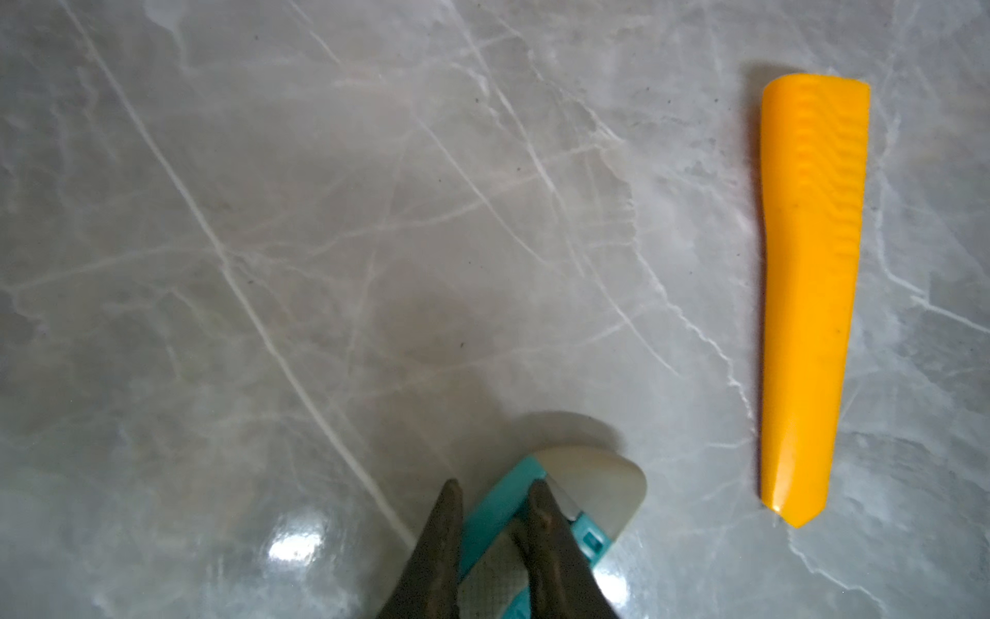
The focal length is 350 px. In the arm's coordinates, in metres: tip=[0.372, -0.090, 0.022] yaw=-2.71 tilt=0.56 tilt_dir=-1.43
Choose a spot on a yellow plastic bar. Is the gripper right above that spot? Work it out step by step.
Yellow plastic bar: at (816, 108)
Going straight down, the gripper lands at: (492, 502)
Gap right in the picture ≈ 0.106 m
Gap up in the picture ≈ 0.110 m
Picture right, in the arm's axes = (cos(yaw), sin(yaw)) = (cos(-2.71), sin(-2.71)) = (-0.908, -0.418)
Picture up, in the arm's axes = (-sin(yaw), cos(yaw)) = (0.418, -0.908)
Move = gap right × picture right + gap up × picture up = 0.106 × (-0.908, -0.418) + 0.110 × (0.418, -0.908) = (-0.050, -0.144) m
Target = tip + move = (0.372, -0.090) + (-0.050, -0.144) = (0.322, -0.234) m
Length of the move = √((-0.050)² + (-0.144)²) = 0.152 m
Lined up (within 0.02 m)? 0.152 ≥ 0.02, so no
